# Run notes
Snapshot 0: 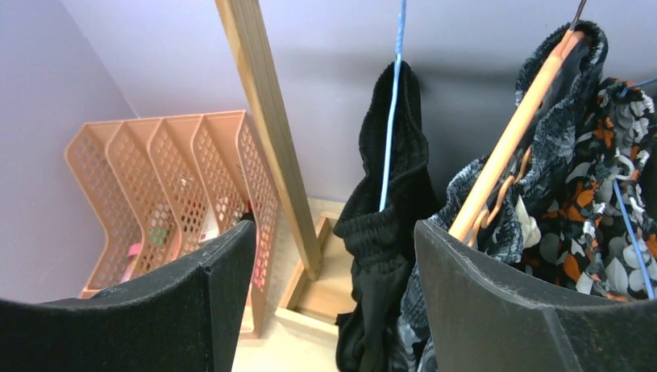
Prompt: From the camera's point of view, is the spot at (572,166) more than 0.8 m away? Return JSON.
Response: {"value": false}

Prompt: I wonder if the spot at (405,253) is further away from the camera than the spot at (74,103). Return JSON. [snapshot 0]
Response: {"value": false}

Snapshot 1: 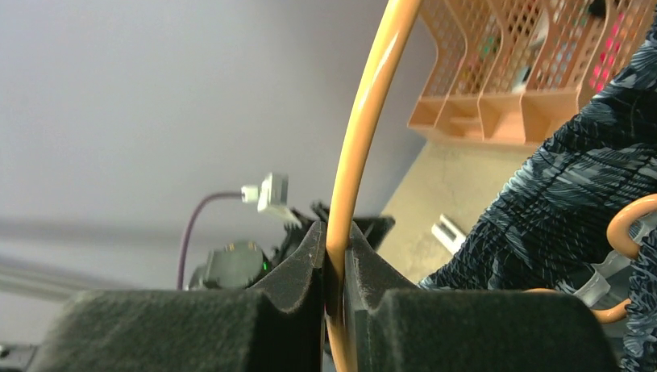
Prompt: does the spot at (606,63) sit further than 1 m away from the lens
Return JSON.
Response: {"value": false}

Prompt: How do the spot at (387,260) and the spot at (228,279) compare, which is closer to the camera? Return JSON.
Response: {"value": "spot at (228,279)"}

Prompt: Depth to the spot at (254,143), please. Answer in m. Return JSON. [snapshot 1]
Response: {"value_m": 0.714}

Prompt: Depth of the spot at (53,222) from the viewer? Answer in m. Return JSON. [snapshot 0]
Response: {"value_m": 0.648}

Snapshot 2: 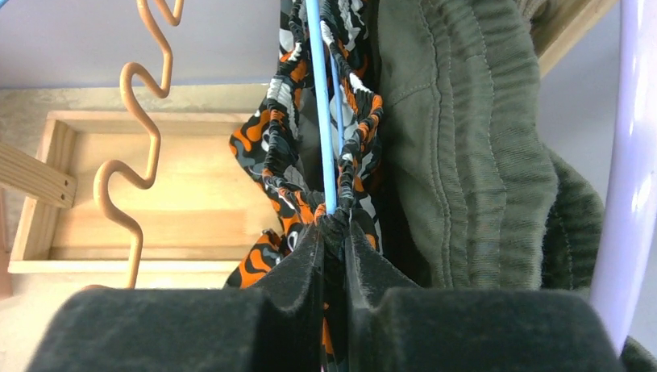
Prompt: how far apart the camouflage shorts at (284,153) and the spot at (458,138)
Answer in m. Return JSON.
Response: {"value_m": 0.079}

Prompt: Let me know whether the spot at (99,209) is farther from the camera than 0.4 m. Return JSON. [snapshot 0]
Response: {"value": true}

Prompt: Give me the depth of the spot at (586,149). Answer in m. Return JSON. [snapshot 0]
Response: {"value_m": 0.380}

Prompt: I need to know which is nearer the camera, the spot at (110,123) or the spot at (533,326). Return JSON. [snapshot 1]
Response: {"value": "spot at (533,326)"}

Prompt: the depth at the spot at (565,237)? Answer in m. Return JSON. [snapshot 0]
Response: {"value_m": 0.407}

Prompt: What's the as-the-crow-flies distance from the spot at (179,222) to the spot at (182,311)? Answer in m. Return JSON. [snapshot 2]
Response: {"value_m": 0.548}

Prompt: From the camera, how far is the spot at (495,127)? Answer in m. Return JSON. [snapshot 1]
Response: {"value_m": 0.606}

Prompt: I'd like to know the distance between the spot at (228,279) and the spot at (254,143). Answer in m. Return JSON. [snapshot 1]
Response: {"value_m": 0.401}

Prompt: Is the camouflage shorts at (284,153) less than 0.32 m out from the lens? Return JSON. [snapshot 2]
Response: {"value": true}

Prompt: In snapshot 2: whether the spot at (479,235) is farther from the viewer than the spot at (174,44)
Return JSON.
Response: {"value": false}

